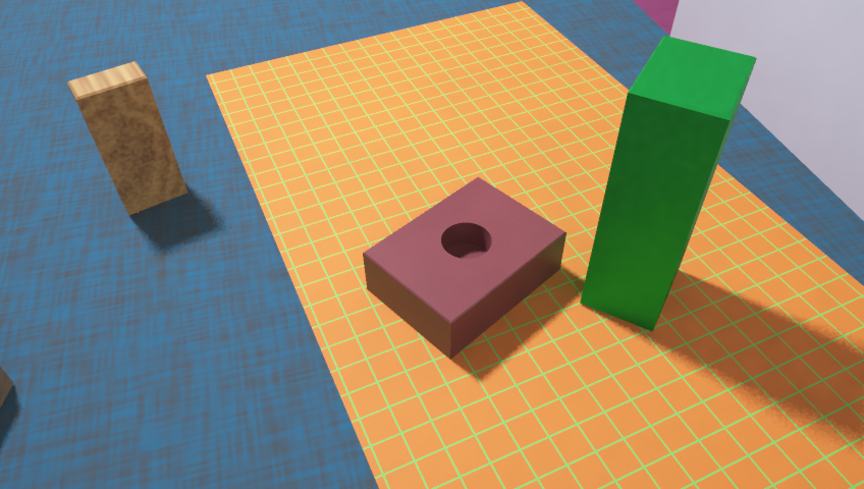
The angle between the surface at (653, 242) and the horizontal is 90°.
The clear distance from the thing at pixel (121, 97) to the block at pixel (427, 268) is 0.104 meters.
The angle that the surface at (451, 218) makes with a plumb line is 89°.
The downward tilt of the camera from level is 46°.
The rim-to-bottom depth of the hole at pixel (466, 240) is 0.012 meters.
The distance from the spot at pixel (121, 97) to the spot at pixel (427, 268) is 0.139 meters.
